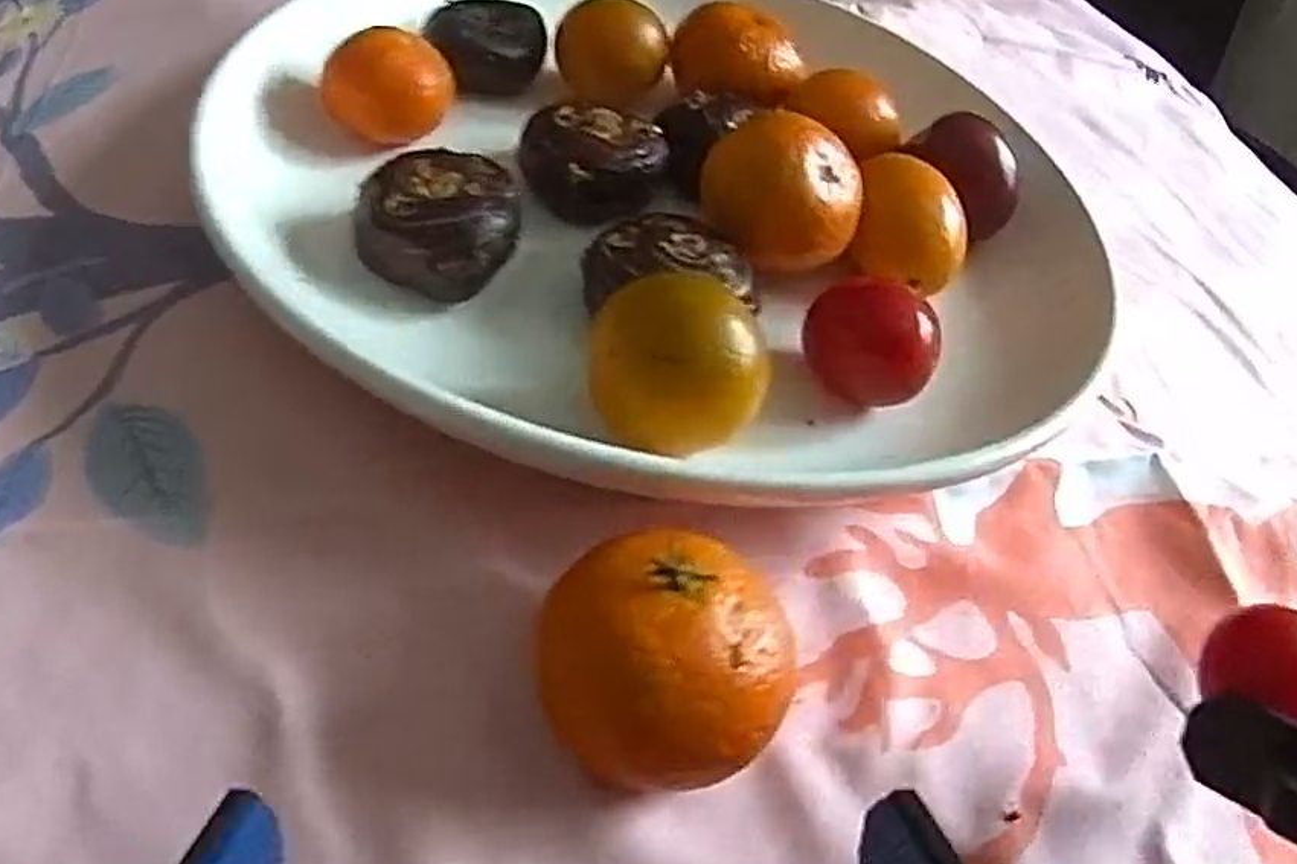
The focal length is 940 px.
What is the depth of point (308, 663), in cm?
16.8
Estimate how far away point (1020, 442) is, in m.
0.173
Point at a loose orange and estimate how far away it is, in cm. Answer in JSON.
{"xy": [665, 659], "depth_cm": 14.2}
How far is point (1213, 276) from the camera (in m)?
0.288
